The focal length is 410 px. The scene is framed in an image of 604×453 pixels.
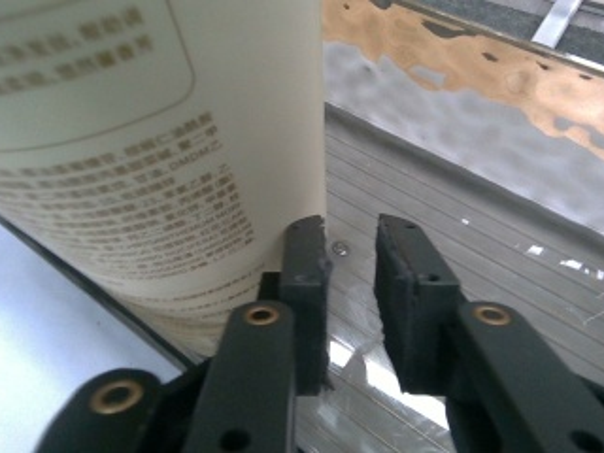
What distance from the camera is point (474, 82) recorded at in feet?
0.545

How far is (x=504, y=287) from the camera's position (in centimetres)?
17.8

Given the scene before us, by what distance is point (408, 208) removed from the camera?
200 mm

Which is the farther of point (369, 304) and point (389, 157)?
point (389, 157)

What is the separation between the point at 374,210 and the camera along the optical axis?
20.1cm

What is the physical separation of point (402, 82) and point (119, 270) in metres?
0.162

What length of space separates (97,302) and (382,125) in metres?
0.167

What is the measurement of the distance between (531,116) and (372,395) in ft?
0.423

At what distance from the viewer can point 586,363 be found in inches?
6.30

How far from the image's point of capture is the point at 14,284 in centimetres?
19.5

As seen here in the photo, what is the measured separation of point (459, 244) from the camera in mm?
189

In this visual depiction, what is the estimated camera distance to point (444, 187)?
8.02 inches

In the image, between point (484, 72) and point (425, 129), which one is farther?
point (425, 129)

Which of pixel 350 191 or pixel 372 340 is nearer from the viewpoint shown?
pixel 372 340

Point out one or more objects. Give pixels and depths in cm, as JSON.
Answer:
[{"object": "metal rack", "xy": [501, 274], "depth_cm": 18.1}]

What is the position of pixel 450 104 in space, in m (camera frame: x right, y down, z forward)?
(0.067, -0.055, 0.183)

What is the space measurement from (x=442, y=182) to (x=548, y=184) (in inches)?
1.85

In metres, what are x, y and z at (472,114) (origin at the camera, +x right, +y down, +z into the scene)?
(0.076, -0.050, 0.179)
